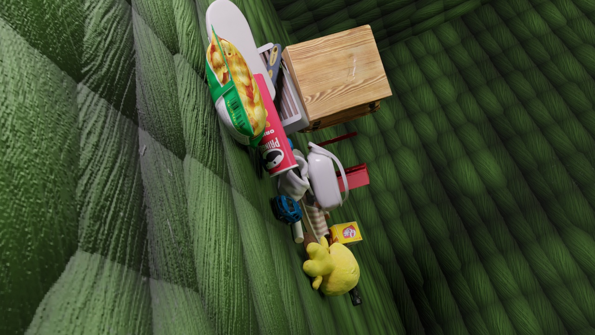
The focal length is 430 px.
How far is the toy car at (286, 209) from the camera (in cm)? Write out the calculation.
Edges: (271, 209), (301, 209)
Physical size ≈ 6.9 cm
Apparent size = 301 − 271 = 30 px
Depth = focal length × physical size / apparent size = 430 × 6.9 / 30 = 98.9 cm
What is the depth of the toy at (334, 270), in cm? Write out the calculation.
Edges: (324, 236), (324, 295)
Physical size ≈ 14.4 cm
Apparent size = 295 − 236 = 59 px
Depth = focal length × physical size / apparent size = 430 × 14.4 / 59 = 104.9 cm
